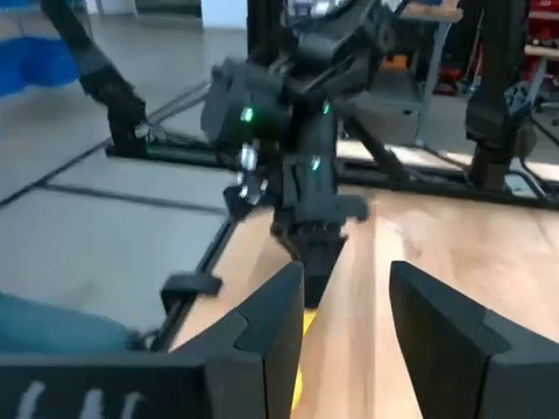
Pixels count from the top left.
> What's the depth to pixel <277, 20>? Tell me briefly.
Relative to the camera, pixel <277, 20> sits at a depth of 49.0 cm.
> Measured from the camera, is pixel <316, 339> farther than pixel <41, 111>? Yes or no?
No.
> I'm trying to tell which is farther from the camera, pixel <129, 50> or pixel <496, 86>. Tell me briefly.
As for pixel <129, 50> and pixel <496, 86>, the farther away is pixel <129, 50>.
